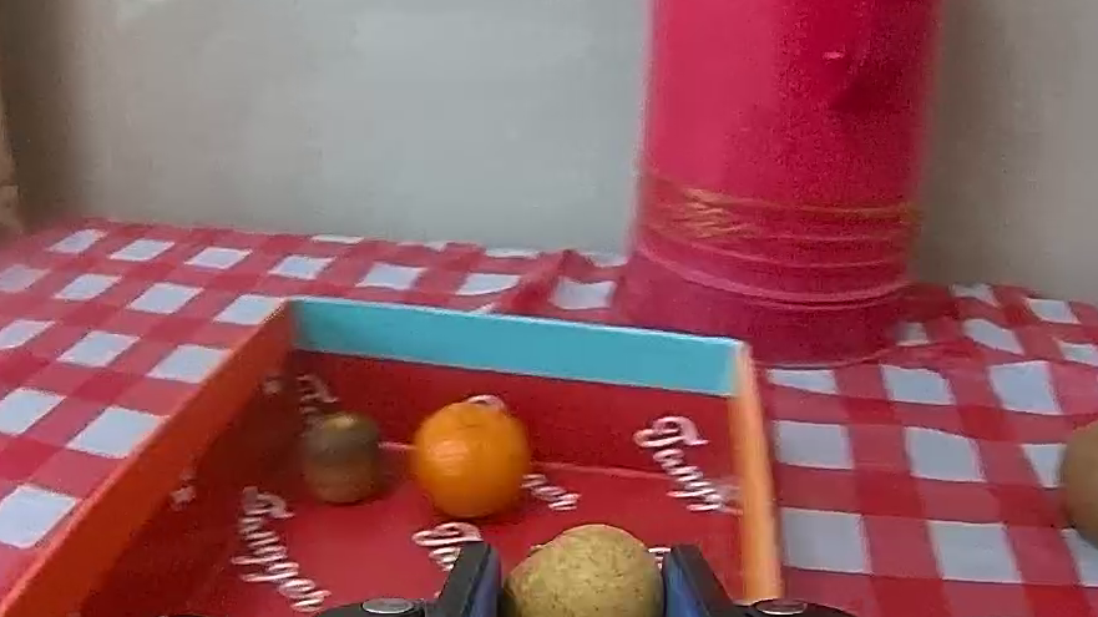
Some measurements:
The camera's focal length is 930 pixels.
Seen from the camera, the offset of the tall red thermos at x=784, y=5 from the yellowish-brown kiwi at x=581, y=601 is 83 mm right, 176 mm up and 235 mm forward.
To reach the tall red thermos at x=784, y=5, the small brown kiwi at x=342, y=458 would have to move horizontally in the image, toward the right.
The depth of the yellowish-brown kiwi at x=581, y=601 relative to the orange box at x=124, y=517, from the camera's perspective: closer.
Answer: to be horizontally centred in the photo, the orange box at x=124, y=517 moves right.
